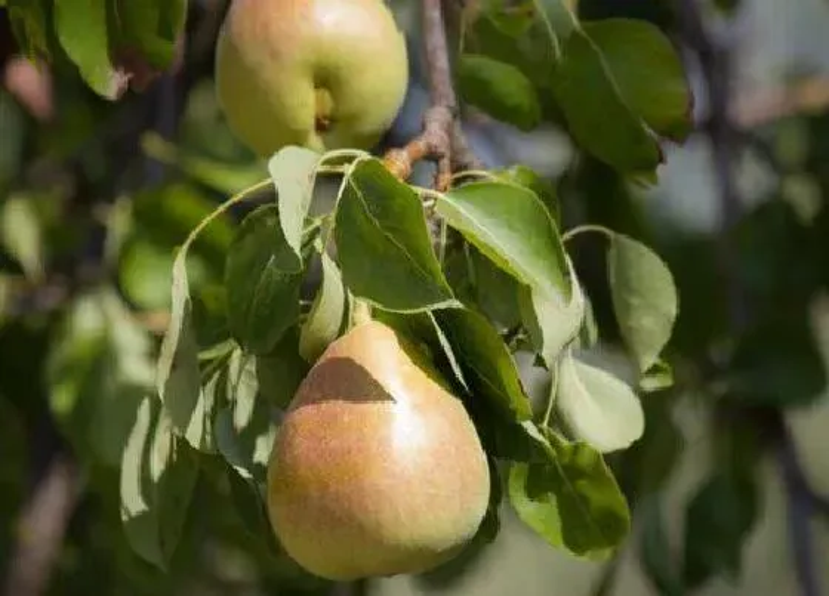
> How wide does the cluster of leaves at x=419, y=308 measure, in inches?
6.8 in.
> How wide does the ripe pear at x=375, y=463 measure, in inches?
2.7 in.
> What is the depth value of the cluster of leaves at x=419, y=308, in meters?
0.930 m.
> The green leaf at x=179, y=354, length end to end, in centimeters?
6.5 cm.
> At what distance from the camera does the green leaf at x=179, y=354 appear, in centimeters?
98.9 cm.
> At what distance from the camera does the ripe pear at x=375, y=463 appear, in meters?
0.916 m.
